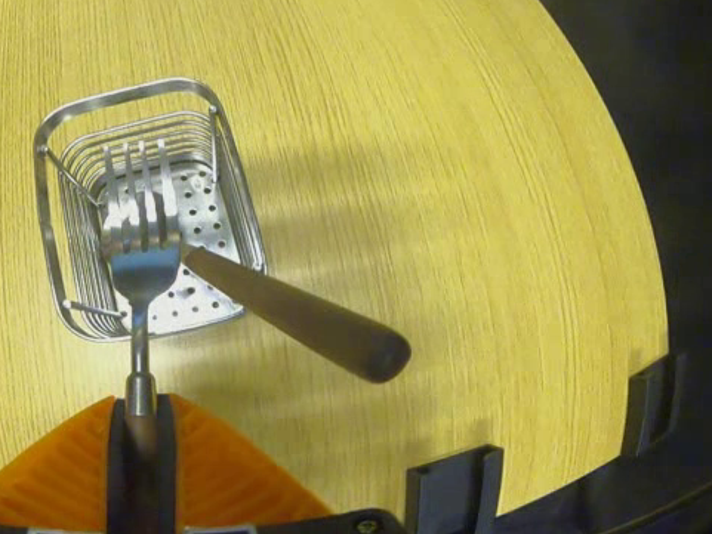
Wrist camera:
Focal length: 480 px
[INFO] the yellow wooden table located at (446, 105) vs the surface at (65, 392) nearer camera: The surface at (65, 392)
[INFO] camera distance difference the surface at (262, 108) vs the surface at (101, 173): 5.7 cm
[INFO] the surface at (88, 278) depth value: 19.0 cm
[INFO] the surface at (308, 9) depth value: 29.7 cm
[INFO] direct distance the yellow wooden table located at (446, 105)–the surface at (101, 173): 22.0 cm
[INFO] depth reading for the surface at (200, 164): 24.3 cm
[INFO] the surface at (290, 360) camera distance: 24.7 cm
